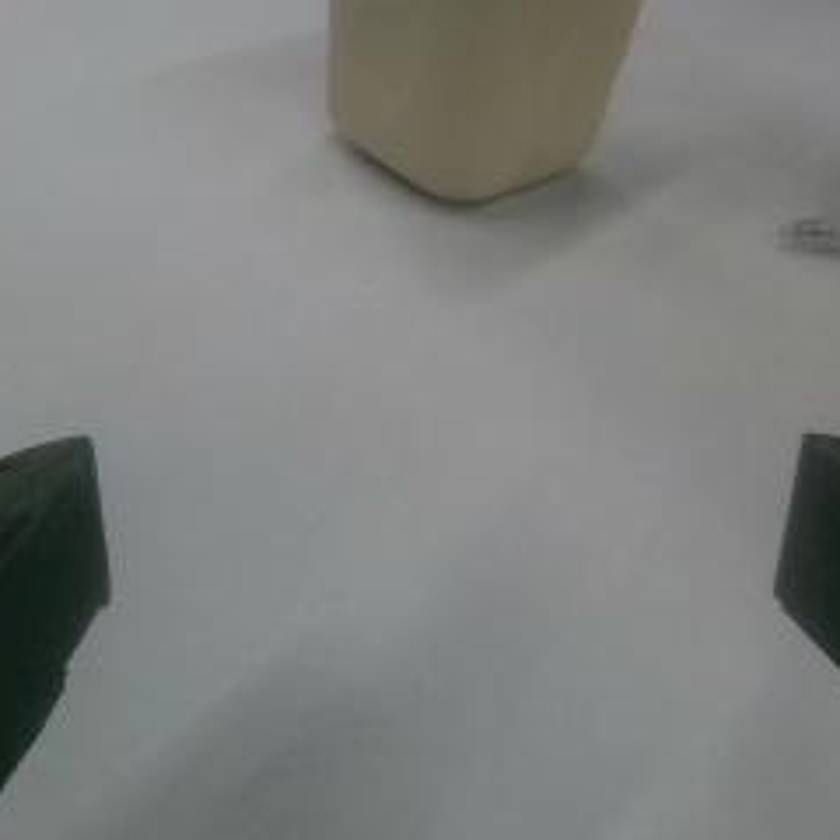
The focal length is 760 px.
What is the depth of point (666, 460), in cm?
18.2
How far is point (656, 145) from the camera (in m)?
0.305
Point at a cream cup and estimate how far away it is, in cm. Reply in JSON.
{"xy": [477, 82], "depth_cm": 21.9}
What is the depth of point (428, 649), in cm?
14.1
